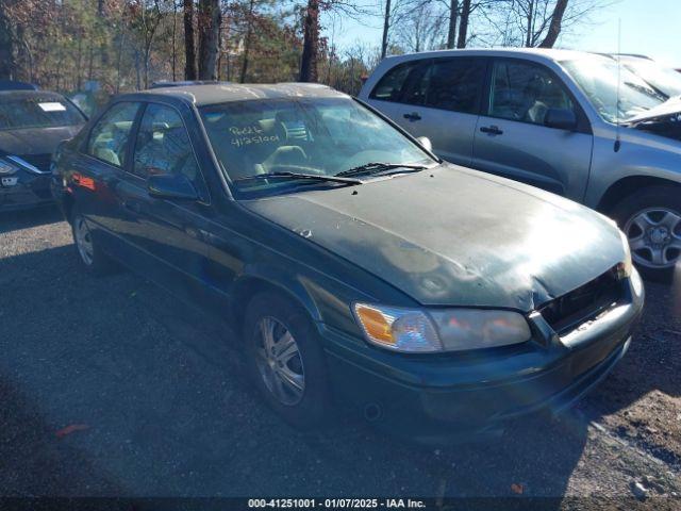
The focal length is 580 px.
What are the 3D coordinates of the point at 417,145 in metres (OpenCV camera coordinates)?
(0.57, -0.81, 4.24)

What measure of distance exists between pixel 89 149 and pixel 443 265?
11.3 ft

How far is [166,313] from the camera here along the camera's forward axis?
4246 millimetres

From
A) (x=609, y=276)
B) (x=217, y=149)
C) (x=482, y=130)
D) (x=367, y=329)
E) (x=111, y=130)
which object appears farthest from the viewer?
(x=482, y=130)

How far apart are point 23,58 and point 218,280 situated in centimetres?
1730

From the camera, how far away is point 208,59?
12289mm

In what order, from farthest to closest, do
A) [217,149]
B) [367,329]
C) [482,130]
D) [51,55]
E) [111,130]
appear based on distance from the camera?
1. [51,55]
2. [482,130]
3. [111,130]
4. [217,149]
5. [367,329]

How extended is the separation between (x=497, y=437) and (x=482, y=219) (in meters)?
1.13

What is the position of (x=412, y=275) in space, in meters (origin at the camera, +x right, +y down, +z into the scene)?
(0.30, 0.08, 2.43)

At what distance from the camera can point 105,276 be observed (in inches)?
193

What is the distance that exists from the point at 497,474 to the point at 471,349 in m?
0.70

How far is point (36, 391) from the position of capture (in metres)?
3.29

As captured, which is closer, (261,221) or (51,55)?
(261,221)

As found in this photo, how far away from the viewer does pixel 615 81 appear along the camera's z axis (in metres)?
5.19

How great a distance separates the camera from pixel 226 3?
53.6ft

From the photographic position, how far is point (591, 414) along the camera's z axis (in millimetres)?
3021

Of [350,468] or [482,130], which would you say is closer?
[350,468]

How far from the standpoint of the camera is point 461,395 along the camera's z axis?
2230 millimetres

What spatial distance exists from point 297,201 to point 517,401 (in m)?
1.50

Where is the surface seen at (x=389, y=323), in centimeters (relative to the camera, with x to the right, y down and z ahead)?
(20, 27, 233)

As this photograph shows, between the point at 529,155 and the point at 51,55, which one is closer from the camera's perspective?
the point at 529,155

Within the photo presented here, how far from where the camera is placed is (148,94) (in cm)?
412

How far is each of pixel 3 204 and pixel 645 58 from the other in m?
7.12
